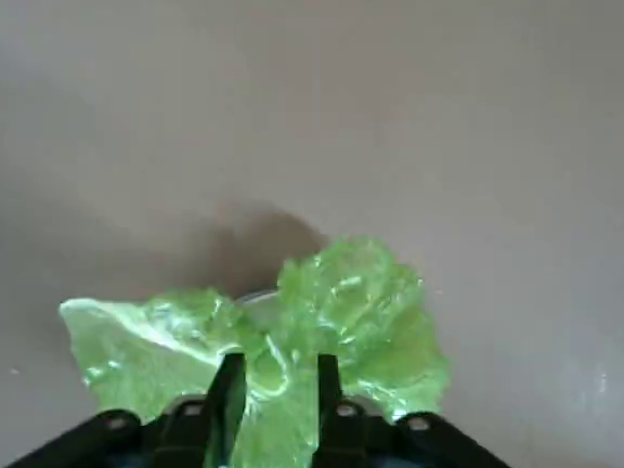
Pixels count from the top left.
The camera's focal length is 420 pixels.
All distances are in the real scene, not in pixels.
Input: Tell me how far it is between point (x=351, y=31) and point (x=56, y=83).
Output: 14.8 cm.
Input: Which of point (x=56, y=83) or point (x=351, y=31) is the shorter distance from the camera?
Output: Point (x=56, y=83).
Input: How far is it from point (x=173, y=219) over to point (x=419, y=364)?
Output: 13.5 cm.
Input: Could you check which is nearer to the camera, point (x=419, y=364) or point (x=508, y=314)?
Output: Point (x=419, y=364).
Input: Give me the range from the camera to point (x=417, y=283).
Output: 18.1 cm.
